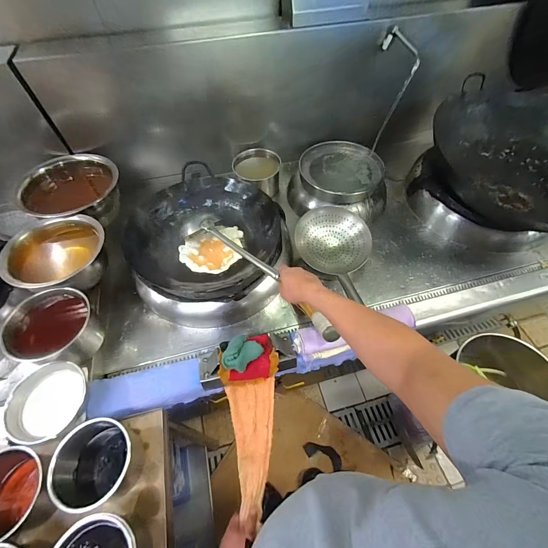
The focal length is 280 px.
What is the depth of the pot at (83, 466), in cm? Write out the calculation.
Edges: (89, 419), (89, 511)
Real size ≈ 20.3 cm
Size in pixels = 511 − 419 = 92 px
Depth = focal length × real size / size in pixels = 280 × 20.3 / 92 = 61.8 cm
